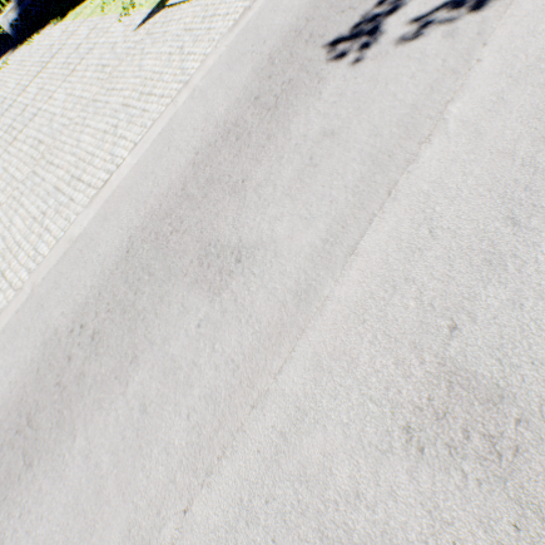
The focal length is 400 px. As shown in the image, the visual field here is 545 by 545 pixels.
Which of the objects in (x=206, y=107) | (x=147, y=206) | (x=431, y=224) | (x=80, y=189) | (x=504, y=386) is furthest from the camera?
(x=80, y=189)

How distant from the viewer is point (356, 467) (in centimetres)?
307

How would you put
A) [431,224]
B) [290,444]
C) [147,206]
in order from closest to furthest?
[290,444] < [431,224] < [147,206]

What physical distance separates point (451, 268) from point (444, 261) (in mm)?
88

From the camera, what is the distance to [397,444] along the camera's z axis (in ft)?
9.90

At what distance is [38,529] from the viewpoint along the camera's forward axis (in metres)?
4.09

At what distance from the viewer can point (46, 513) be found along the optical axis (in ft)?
13.5

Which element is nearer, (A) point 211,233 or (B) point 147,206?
(A) point 211,233

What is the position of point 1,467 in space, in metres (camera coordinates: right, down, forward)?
(-3.17, 2.26, 4.70)

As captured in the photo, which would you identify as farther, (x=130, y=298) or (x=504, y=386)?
(x=130, y=298)

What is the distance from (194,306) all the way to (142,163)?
10.4 feet

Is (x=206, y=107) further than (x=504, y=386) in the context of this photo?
Yes

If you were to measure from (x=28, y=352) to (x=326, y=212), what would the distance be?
4.50 m

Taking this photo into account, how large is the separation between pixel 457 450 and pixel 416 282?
1231 millimetres

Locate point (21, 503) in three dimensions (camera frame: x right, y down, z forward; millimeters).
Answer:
(-2677, 2425, 4329)

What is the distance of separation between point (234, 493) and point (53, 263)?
468cm

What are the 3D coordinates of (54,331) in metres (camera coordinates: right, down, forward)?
(-3.01, 0.79, 5.40)

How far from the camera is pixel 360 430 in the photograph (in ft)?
10.4

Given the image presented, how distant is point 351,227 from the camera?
156 inches

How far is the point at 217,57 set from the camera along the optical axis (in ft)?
22.2

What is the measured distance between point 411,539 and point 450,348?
1.25 metres

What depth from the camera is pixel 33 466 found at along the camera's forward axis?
14.7 feet

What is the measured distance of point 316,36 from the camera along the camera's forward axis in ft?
18.5
